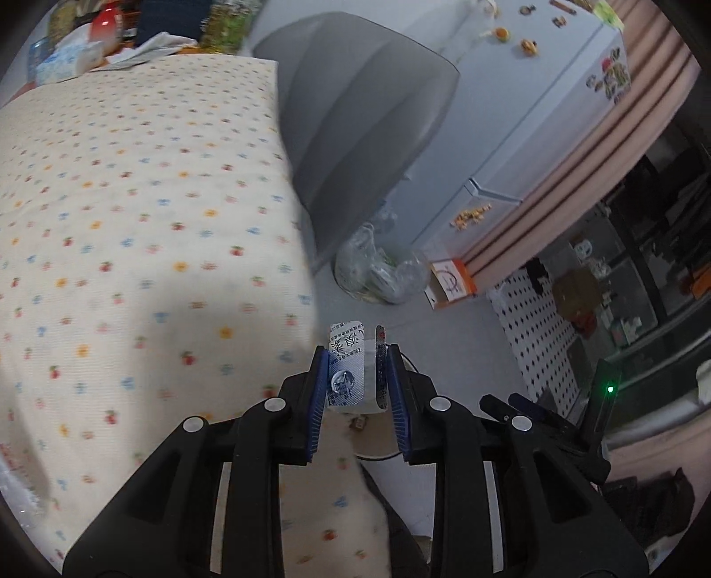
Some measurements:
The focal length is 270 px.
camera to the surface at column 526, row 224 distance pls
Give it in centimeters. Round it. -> Estimated at 108 cm.
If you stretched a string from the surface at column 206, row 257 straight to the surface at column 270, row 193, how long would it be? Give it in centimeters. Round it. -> Roughly 8 cm.
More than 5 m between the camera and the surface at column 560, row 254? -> Nope.
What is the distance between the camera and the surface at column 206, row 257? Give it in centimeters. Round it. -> 15 cm.
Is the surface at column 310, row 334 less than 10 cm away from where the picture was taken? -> Nope.
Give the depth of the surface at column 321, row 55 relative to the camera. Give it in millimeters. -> Estimated at 441 mm.
